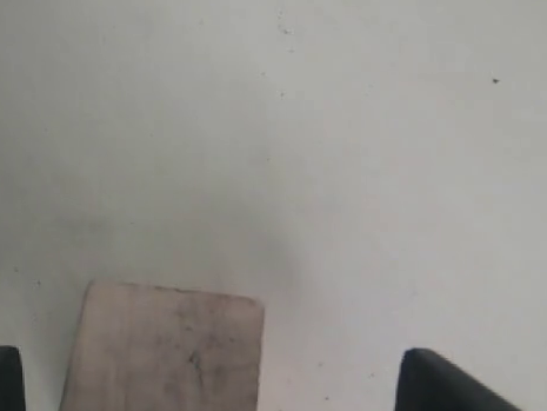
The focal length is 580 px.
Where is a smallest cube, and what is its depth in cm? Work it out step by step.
Pixel: (160, 390)
Edge pixels: (66, 377), (257, 403)
Apparent span = sqrt((257 - 66)^2 + (403 - 377)^2) = 193 px
Physical span ≈ 3.9 cm
Depth = focal length * physical span / apparent span = 580 * 3.9 / 193 = 11.7 cm
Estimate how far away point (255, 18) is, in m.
0.210
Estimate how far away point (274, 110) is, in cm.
19.4
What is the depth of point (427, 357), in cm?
11.2
